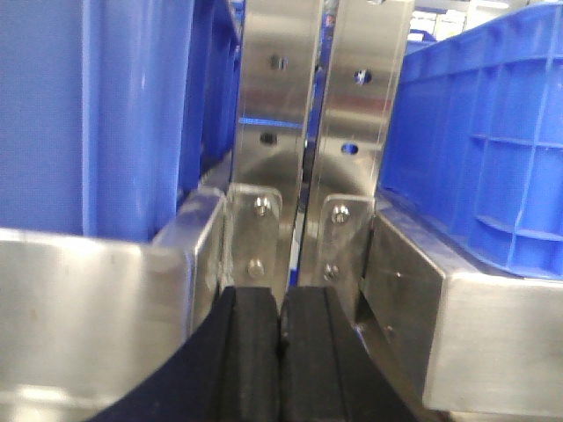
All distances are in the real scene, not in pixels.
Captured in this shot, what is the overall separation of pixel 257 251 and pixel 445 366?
0.523 ft

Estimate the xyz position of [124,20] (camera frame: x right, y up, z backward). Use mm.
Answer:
(-62, 71, -180)

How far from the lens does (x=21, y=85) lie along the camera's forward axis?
0.189m

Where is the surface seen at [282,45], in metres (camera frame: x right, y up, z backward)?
(0.006, 0.096, -0.281)

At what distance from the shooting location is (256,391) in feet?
0.261

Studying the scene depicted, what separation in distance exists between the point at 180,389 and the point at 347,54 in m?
0.264

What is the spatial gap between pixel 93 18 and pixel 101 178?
7.5 centimetres

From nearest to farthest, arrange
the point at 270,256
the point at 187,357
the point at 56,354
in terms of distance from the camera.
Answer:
the point at 187,357
the point at 56,354
the point at 270,256

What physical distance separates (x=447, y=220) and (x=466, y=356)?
13.0 cm

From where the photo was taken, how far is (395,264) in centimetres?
30.1

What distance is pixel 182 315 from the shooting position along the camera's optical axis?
195 mm

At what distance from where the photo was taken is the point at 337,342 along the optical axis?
0.291 ft

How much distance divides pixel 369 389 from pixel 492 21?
0.984 feet

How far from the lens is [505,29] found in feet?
0.891

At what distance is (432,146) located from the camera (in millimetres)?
352

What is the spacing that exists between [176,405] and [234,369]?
1.8 centimetres

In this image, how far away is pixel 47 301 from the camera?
18.9cm

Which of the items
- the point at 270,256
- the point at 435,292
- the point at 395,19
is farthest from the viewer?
the point at 270,256

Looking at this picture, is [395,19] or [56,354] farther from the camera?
[395,19]

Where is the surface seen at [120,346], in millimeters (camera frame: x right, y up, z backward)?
(-68, -68, -192)

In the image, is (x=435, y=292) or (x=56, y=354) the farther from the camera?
(x=435, y=292)

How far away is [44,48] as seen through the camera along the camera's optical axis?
18.8cm
